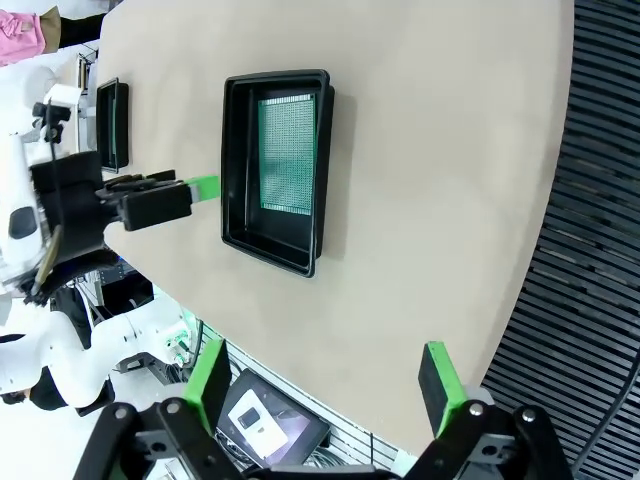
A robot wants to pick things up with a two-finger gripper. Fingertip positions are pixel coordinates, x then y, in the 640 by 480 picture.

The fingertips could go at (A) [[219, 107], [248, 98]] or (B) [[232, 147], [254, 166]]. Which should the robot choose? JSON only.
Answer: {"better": "B", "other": "off_balance"}

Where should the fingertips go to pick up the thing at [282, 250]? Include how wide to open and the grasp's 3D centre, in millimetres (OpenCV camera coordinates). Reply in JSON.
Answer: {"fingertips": [[277, 93], [280, 66]], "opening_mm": 28, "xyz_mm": [-41, -170, 330]}

